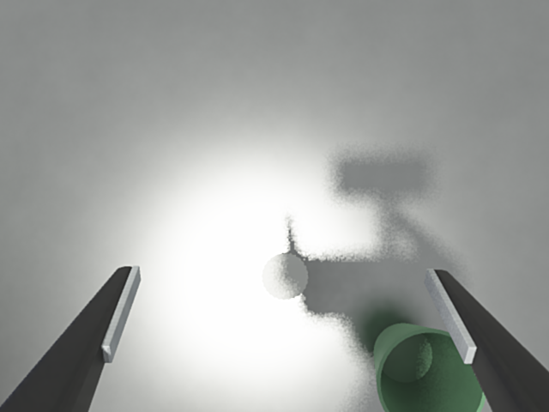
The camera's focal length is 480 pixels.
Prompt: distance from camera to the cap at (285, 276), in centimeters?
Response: about 49.4 centimeters

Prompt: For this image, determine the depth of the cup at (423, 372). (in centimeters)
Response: about 49.0 centimeters

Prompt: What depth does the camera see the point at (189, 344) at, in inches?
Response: about 20.1 inches

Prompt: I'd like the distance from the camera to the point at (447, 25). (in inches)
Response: about 20.4 inches

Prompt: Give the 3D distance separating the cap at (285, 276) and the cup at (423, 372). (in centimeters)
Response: about 17.0 centimeters

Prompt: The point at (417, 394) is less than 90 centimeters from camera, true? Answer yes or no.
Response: yes

